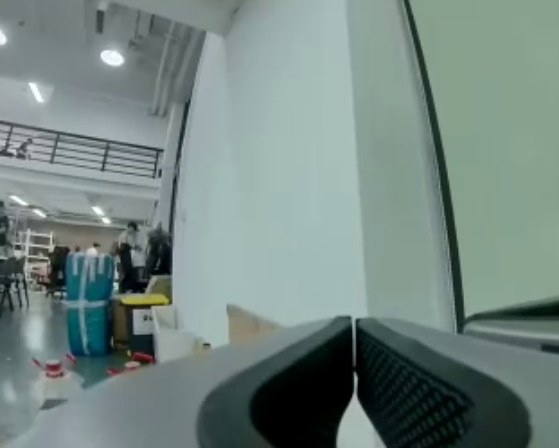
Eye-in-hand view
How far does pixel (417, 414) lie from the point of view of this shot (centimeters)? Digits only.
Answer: 6.9
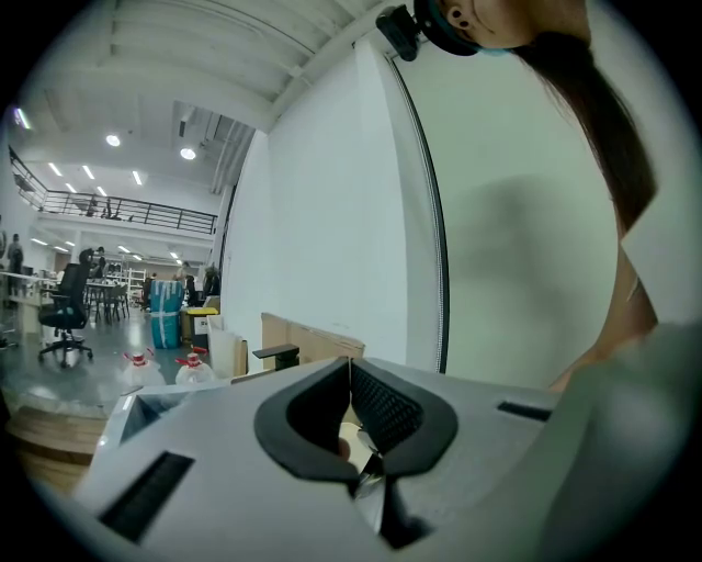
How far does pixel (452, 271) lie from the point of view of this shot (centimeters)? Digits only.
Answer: 43.4
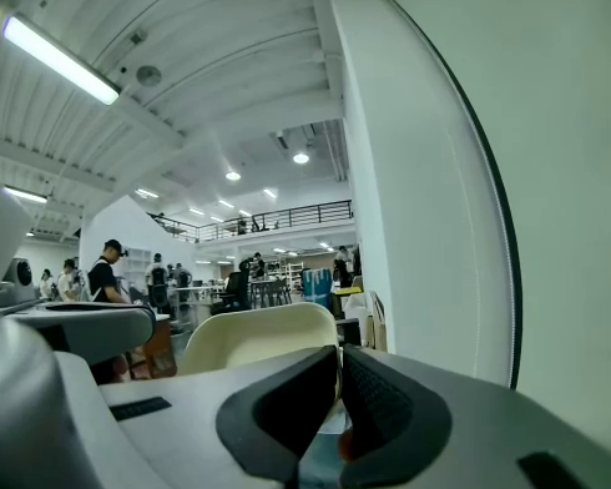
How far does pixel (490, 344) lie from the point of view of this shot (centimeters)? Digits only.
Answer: 21.4
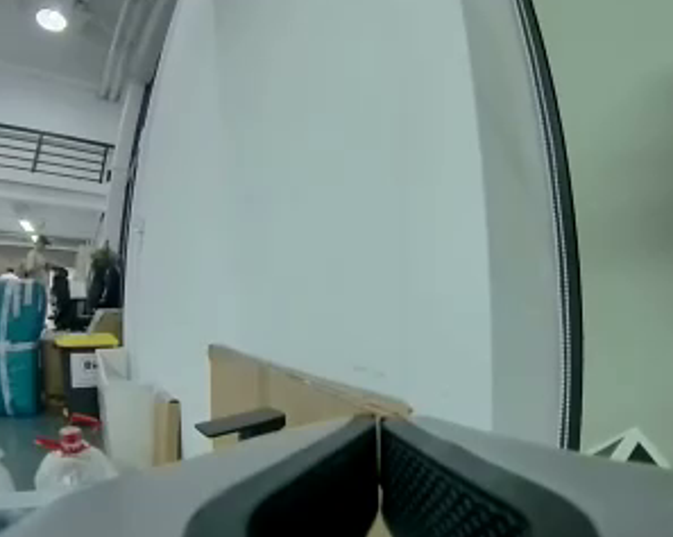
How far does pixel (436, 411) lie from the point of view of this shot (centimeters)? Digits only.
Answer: 31.3
